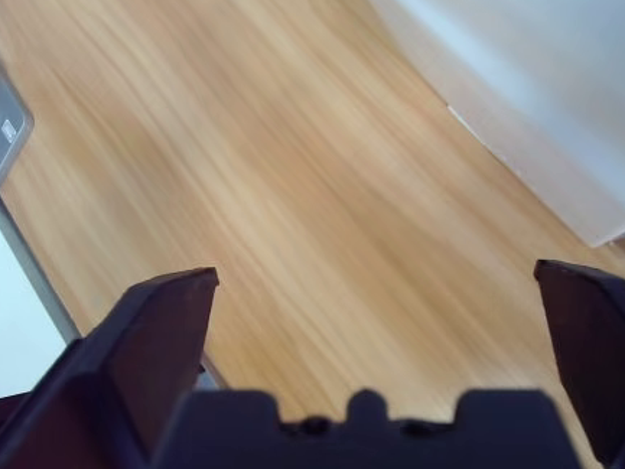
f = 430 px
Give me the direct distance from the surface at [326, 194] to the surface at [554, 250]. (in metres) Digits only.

0.159

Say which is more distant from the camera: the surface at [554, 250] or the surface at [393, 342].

surface at [393, 342]

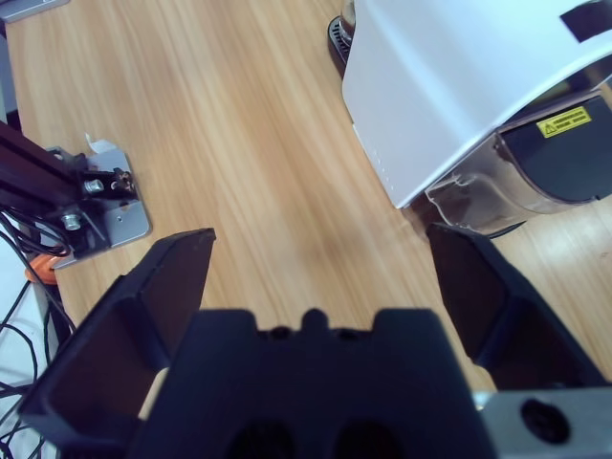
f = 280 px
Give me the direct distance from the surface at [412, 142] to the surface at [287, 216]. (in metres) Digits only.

0.155

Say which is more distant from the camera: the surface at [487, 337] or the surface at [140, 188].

surface at [140, 188]

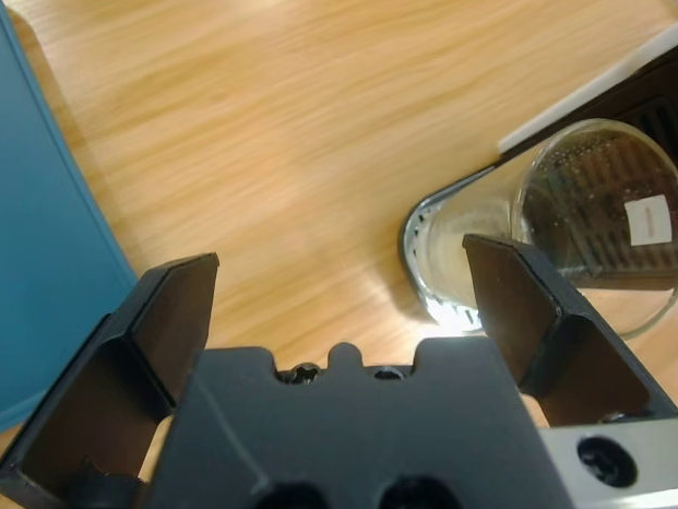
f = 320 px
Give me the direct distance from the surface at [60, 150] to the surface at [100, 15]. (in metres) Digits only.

0.081

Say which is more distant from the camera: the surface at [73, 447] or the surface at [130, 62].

surface at [130, 62]

